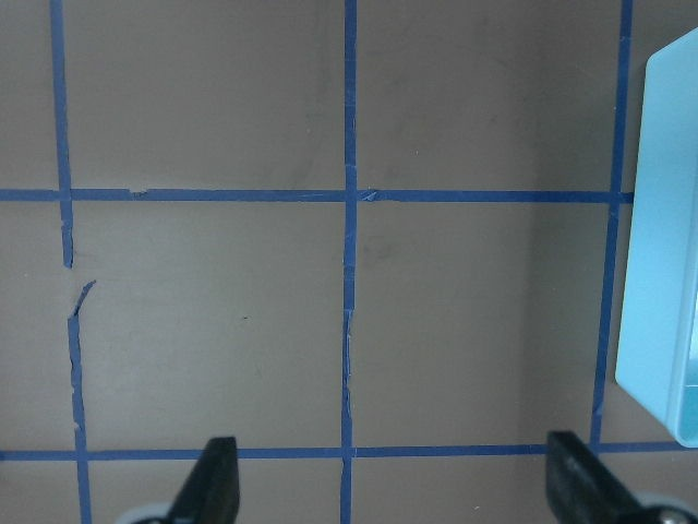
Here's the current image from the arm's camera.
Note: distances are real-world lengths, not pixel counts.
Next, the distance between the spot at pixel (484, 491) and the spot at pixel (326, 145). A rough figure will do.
36 centimeters
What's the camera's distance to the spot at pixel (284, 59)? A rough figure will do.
43 centimeters
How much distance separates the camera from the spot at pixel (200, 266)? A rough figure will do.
45 centimeters
